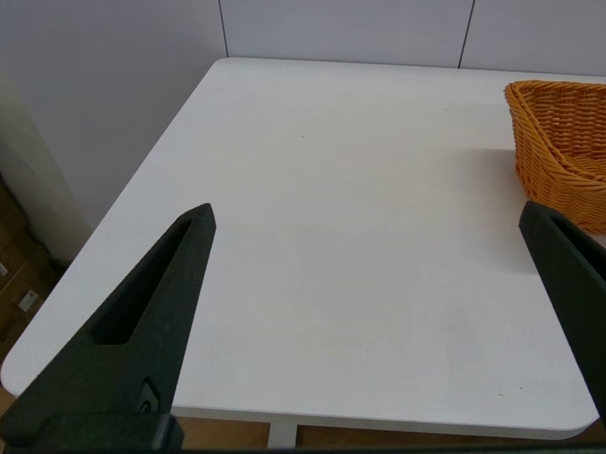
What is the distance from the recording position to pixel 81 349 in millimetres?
75

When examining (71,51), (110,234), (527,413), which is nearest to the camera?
(527,413)

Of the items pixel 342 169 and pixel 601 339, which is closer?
pixel 601 339

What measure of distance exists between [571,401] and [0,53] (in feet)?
3.069

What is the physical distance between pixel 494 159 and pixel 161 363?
489mm

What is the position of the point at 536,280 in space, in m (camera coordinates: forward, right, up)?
(0.343, 0.209, -0.048)

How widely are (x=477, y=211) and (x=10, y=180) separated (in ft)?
3.690

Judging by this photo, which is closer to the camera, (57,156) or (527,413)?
(527,413)

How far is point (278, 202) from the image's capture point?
424mm

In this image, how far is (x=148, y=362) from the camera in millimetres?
78

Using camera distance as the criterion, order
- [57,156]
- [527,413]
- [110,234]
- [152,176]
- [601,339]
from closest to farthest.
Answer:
[601,339] < [527,413] < [110,234] < [152,176] < [57,156]

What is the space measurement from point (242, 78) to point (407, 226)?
0.381 m

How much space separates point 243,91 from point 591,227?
475 mm

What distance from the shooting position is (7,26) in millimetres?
702

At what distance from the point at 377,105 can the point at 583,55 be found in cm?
37.7

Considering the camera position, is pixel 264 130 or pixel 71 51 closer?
pixel 264 130

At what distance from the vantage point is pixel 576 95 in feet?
1.416

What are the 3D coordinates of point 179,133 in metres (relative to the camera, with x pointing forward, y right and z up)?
(0.524, -0.151, 0.115)

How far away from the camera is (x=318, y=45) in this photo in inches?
26.32

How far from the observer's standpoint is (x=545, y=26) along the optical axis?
60.5 centimetres

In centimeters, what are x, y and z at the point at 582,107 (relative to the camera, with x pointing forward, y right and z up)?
(43.7, 32.2, 13.8)

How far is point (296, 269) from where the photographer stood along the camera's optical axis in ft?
1.176

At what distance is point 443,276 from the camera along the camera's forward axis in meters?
0.349
